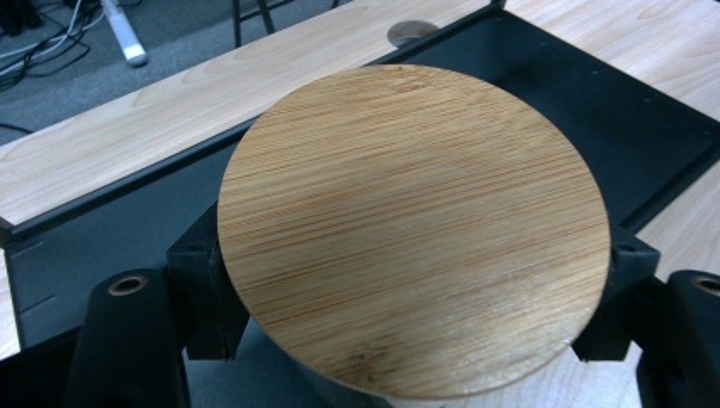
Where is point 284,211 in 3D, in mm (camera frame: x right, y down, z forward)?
(-15, 1, 74)

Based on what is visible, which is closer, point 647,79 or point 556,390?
point 556,390

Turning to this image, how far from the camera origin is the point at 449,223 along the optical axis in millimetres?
74

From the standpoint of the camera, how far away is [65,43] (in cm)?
169.3

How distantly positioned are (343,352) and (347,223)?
0.024 metres

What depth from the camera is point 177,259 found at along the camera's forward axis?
0.238 ft

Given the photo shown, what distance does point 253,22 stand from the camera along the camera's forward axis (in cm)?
166.0

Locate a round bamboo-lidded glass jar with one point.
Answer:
(415,230)

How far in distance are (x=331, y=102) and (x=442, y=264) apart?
4.7cm

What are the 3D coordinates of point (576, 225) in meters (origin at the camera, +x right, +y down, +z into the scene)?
(0.043, 0.004, 0.074)

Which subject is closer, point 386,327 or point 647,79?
point 386,327

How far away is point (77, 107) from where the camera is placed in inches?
55.24

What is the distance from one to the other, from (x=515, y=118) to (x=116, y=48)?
2059mm

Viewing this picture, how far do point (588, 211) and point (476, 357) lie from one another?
0.039m

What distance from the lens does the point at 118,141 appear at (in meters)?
0.283

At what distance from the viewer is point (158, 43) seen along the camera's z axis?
5.456 feet

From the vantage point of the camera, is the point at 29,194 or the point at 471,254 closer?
the point at 471,254

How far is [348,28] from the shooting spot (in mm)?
370
